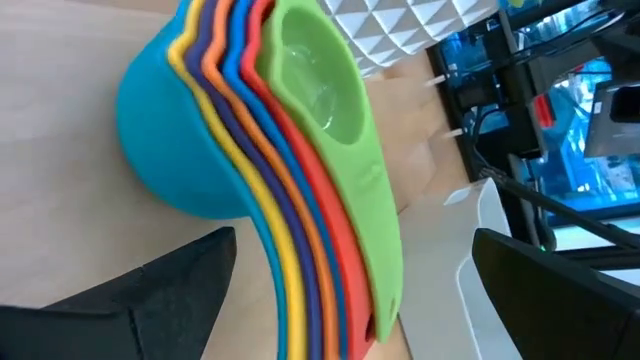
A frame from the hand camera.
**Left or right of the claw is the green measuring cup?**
Left

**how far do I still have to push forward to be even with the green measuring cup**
Around 2.8 centimeters

